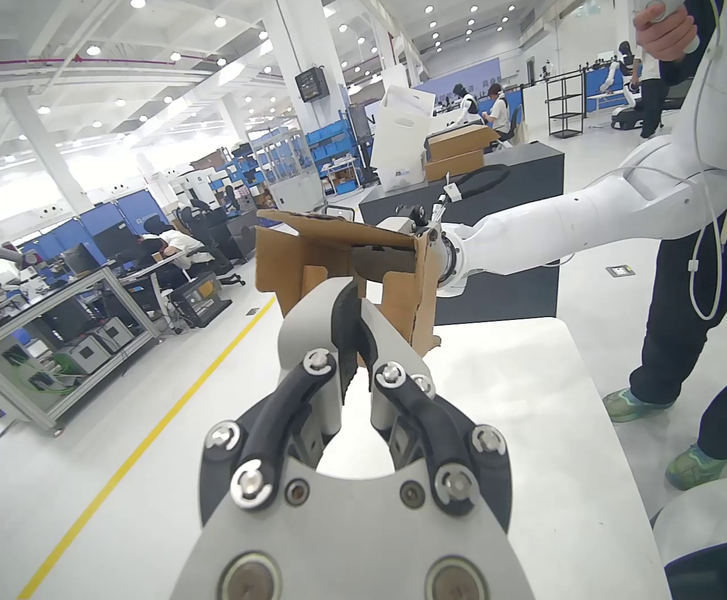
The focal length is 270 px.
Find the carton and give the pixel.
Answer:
(341, 250)

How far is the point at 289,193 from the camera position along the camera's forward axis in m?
5.779

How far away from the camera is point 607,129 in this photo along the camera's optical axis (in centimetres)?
453.9

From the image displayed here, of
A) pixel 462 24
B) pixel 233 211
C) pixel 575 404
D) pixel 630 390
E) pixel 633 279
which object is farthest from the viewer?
pixel 462 24

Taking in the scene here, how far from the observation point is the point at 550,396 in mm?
445

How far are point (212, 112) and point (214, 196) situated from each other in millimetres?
4536

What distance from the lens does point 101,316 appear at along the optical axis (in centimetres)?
296.9

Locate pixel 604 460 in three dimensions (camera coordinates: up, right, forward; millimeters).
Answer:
(-215, 342, 344)

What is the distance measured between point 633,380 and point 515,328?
30.77 inches

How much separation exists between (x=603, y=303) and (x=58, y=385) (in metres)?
3.924

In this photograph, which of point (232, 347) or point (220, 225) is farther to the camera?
point (220, 225)

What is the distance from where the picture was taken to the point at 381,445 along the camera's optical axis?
47.6cm

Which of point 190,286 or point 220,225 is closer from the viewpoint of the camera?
point 190,286

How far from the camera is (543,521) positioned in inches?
12.48

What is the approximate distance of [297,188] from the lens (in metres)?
5.787

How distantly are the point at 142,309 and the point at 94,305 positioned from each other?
3.593 feet

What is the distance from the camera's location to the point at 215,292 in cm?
302.3

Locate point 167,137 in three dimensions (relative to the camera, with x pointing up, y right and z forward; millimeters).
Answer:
(4376, -4915, 6810)
